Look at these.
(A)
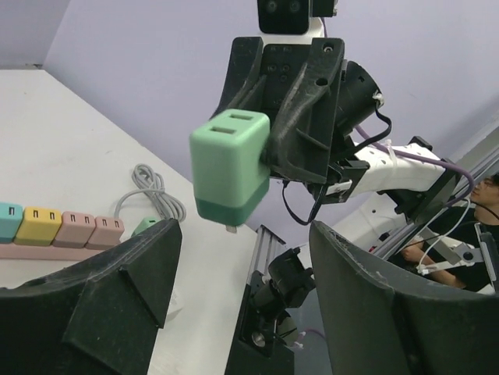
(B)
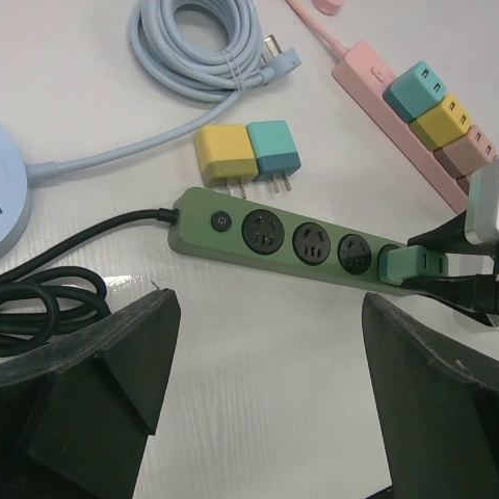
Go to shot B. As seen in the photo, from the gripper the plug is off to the right.
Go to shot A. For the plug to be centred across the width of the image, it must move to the right.
